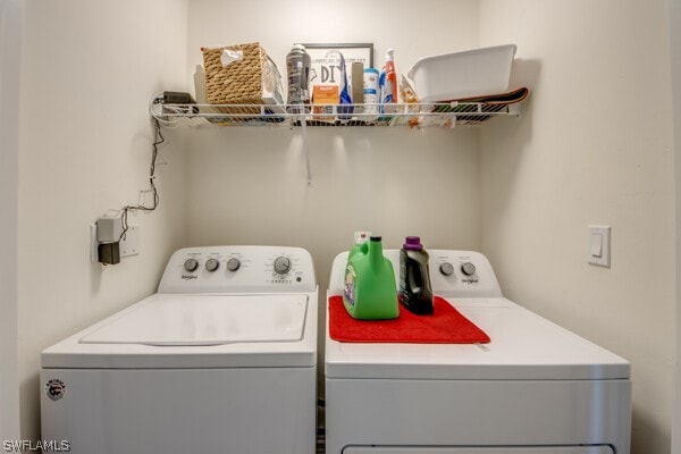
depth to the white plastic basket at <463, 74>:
47 inches
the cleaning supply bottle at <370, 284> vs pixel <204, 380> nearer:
pixel <204, 380>
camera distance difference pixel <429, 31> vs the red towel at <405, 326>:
24 inches
